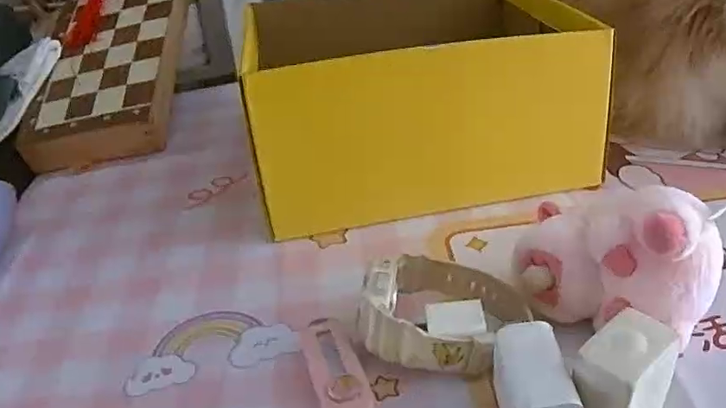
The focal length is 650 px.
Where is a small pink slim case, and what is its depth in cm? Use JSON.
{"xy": [337, 374], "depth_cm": 29.8}
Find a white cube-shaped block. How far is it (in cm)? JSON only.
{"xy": [623, 379], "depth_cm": 23.8}
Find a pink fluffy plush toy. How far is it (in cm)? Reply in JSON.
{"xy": [632, 252], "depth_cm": 29.1}
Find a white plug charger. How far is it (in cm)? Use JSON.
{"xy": [531, 395], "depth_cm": 24.5}
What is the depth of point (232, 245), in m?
0.419
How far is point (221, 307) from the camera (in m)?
0.365
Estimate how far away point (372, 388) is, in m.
0.310
